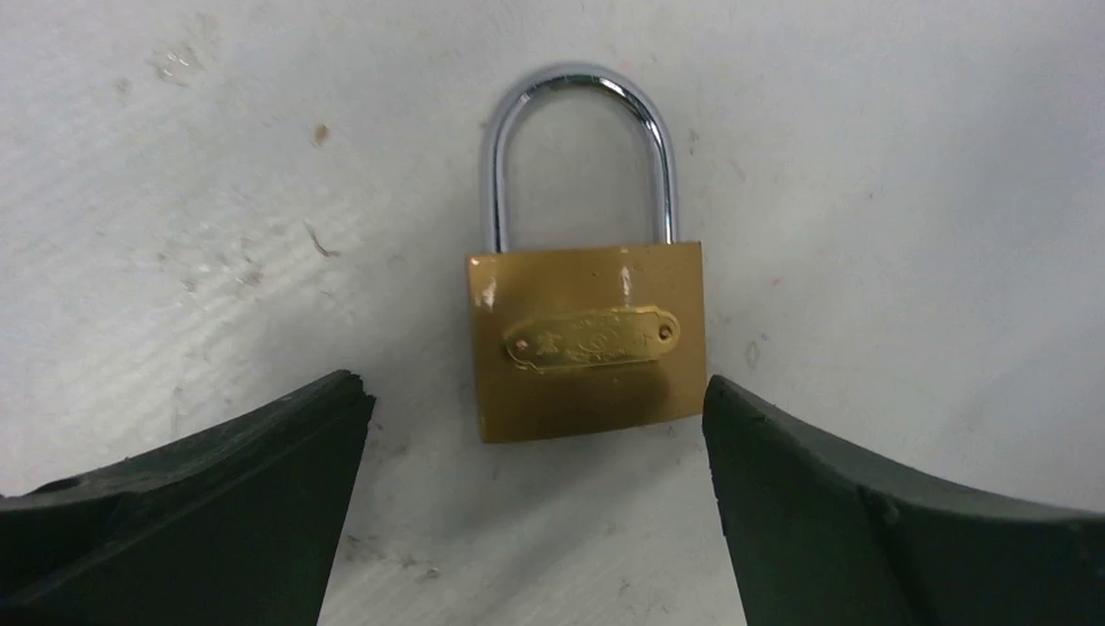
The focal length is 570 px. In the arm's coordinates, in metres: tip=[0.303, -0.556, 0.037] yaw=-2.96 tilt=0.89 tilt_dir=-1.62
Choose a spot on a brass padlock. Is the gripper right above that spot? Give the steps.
Brass padlock: pixel (588, 325)
Spot straight below the gripper: (530, 383)
Gap right in the picture ≈ 0.014 m
Gap up in the picture ≈ 0.016 m
Picture right, in the arm's axes = (cos(yaw), sin(yaw)) = (cos(-2.96), sin(-2.96)) = (-0.984, -0.181)
Picture up, in the arm's axes = (-sin(yaw), cos(yaw)) = (0.181, -0.984)
Move = gap right * picture right + gap up * picture up = 0.014 * (-0.984, -0.181) + 0.016 * (0.181, -0.984) = (-0.011, -0.018) m
New position = tip + move = (0.303, -0.556) + (-0.011, -0.018) = (0.292, -0.574) m
Distance to move = sqrt((-0.011)^2 + (-0.018)^2) = 0.021 m
Lined up (within 0.02 m)? 0.021 >= 0.02, so no
